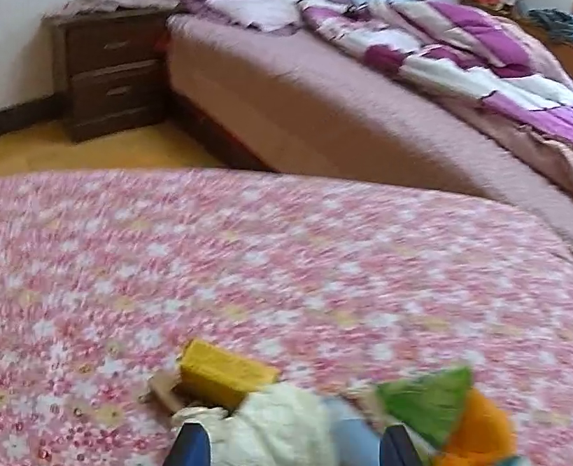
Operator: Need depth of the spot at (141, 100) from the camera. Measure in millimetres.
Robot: approximately 1631 mm
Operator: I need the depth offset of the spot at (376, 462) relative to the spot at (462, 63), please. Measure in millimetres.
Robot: approximately -1236 mm
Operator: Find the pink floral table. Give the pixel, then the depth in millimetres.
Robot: (39, 294), 218 mm
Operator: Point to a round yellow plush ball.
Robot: round yellow plush ball not found
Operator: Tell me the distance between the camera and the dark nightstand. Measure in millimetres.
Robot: approximately 1487 mm
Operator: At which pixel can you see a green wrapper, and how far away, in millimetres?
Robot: (427, 403), 153 mm
